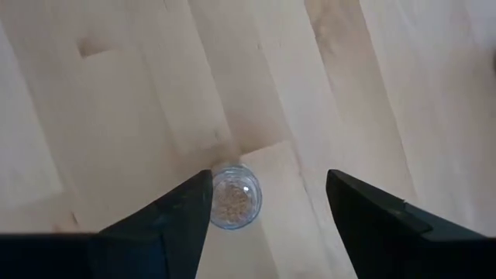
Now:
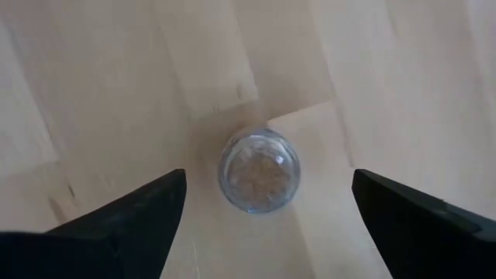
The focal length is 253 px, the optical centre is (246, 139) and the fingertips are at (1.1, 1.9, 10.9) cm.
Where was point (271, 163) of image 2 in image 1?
[240, 191]
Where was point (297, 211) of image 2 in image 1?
[263, 226]
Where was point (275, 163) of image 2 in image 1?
[242, 192]
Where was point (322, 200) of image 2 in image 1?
[283, 216]
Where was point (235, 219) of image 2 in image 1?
[214, 236]
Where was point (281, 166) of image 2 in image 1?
[246, 194]
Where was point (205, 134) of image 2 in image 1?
[189, 167]
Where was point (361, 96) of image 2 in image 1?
[311, 136]
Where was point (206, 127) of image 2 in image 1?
[190, 161]
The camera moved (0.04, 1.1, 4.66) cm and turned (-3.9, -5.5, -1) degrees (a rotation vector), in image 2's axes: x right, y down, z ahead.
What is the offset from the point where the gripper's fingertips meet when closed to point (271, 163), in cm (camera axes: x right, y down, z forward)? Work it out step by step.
Same point in image 1: (240, 191)
Lens distortion: small, but the parallax is too slight for a reliable depth
Depth ~ 11.0 cm
Right of the camera = (x - centre x) * depth / focal length = (271 - 246) * 11.0 / 253 = 1.1 cm
Down from the camera = (y - centre y) * depth / focal length = (163 - 139) * 11.0 / 253 = 1.0 cm
Offset = (right, down, depth) - fingertips = (1.1, 1.0, 11.0) - (1.1, 1.9, 10.9) = (0.0, -0.9, 0.1) cm
Would closing now pinch that exact spot? yes
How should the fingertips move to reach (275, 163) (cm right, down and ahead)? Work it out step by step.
Same point in image 1: (242, 192)
Lens distortion: small
With the camera's turn undone = (242, 192) rotated by (3.9, 5.5, 1) degrees = (265, 174)
Shift in y = 174 - 163 = 11 px
Pixels from centre = 174 - 139 = 35 px
Depth = (focal length * move down - pixels from centre * move ahead) / shift = (253 * 1.1 - 35 * 4.66) / 11 = (278.3 - 163.1) / 11 = 115.2 / 11 = 10.5 cm
Right of the camera = (x - centre x) * depth / focal length = (275 - 246) * 10.5 / 253 = 1.2 cm
Down from the camera = (y - centre y) * depth / focal length = (163 - 139) * 10.5 / 253 = 1.0 cm
Offset = (right, down, depth) - fingertips = (1.2, 1.0, 10.5) - (1.1, 1.9, 10.9) = (0.1, -0.9, -0.4) cm
Would closing now pinch that exact spot? yes
